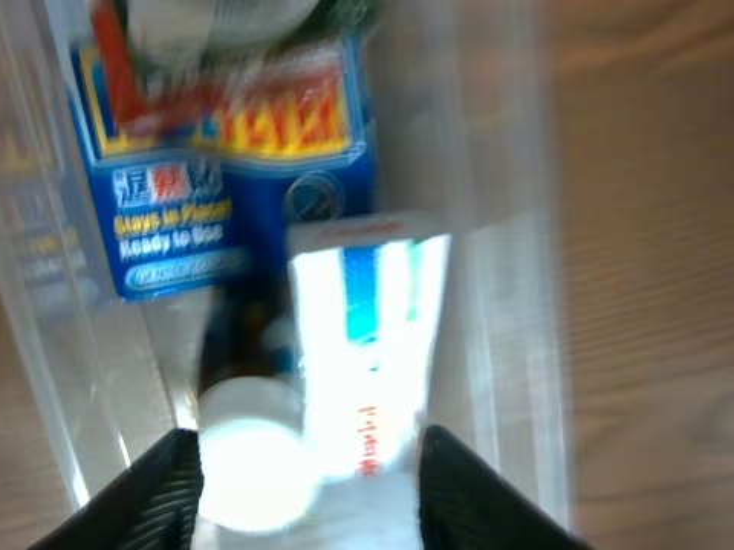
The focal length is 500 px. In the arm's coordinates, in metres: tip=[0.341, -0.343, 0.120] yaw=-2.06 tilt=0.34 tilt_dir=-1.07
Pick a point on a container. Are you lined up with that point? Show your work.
Container: at (107, 350)
Where the gripper would land: (281, 419)
Offset right in the picture ≈ -0.057 m
Offset up in the picture ≈ -0.020 m, after correcting for the viewing angle (in raw pixels, the point is above the landing spot)
Picture right, in the arm's axes = (cos(yaw), sin(yaw)) = (cos(-2.06), sin(-2.06)) = (-0.470, -0.883)
Picture up, in the arm's axes = (-sin(yaw), cos(yaw)) = (0.883, -0.470)
Move = offset right * picture right + offset up * picture up = -0.057 * (-0.470, -0.883) + (-0.020) * (0.883, -0.470) = (0.009, 0.060) m
New position = tip + move = (0.341, -0.343) + (0.009, 0.060) = (0.350, -0.283) m
Length of the move = sqrt(0.009^2 + 0.060^2) = 0.061 m
Lined up (within 0.02 m)? 0.061 >= 0.02, so no
